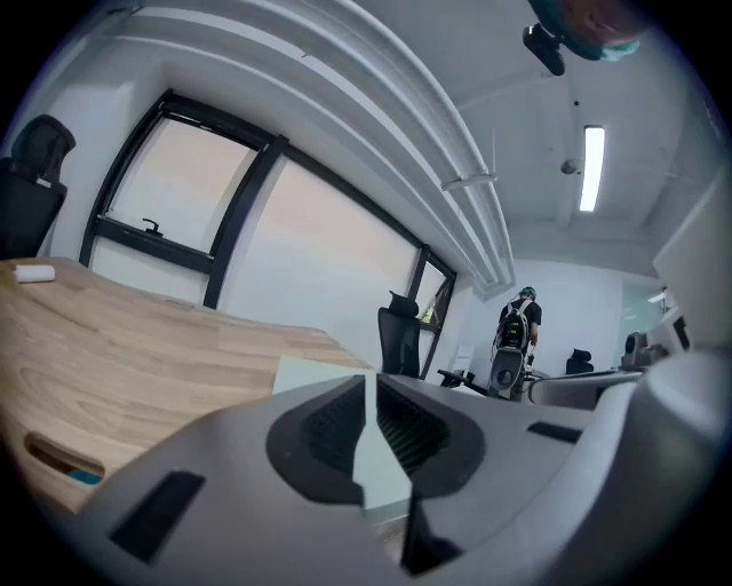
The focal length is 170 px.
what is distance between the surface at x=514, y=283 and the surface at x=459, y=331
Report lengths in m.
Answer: 1.31 meters.
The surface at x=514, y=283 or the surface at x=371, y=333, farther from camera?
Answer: The surface at x=514, y=283.
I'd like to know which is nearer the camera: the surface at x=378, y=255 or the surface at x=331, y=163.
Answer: The surface at x=331, y=163.
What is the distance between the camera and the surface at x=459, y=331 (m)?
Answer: 2.00 meters.
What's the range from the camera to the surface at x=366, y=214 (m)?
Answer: 1.31 meters.
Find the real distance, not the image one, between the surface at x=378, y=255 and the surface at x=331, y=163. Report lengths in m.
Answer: 0.79 meters.
